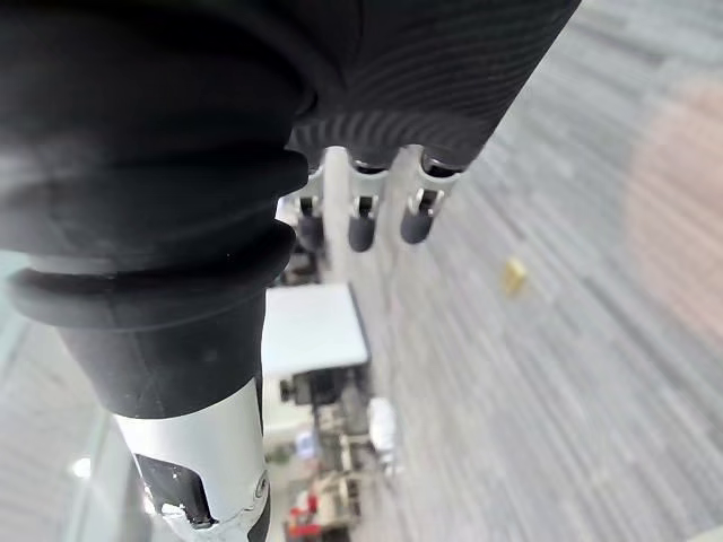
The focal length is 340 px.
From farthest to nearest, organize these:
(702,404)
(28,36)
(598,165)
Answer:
(598,165)
(702,404)
(28,36)

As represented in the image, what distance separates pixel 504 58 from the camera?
5.6 centimetres

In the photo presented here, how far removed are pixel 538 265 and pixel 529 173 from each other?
27.8 centimetres

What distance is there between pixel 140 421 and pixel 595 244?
0.994 meters

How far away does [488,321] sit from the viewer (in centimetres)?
132.4

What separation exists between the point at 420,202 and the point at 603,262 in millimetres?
859

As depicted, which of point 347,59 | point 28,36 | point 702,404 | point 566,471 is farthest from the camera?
point 566,471

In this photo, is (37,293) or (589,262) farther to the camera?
(589,262)

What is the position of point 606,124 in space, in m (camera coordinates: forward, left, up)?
(0.769, -0.572, 0.359)

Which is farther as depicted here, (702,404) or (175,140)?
(702,404)

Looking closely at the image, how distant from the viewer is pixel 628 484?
793 mm

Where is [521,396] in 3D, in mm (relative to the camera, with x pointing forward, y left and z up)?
(1171, -577, -388)

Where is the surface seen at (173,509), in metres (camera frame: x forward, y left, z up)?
(0.072, 0.038, -0.048)

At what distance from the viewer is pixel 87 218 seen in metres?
0.041

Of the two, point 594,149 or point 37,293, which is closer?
point 37,293

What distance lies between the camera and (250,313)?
63 millimetres

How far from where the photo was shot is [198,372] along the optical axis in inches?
2.34

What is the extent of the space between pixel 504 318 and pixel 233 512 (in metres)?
1.263

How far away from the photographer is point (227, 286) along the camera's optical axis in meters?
0.055

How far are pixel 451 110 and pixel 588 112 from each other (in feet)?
3.242

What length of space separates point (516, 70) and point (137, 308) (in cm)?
7.8

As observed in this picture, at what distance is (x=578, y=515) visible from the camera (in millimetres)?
958

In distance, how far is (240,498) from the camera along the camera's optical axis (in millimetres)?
104
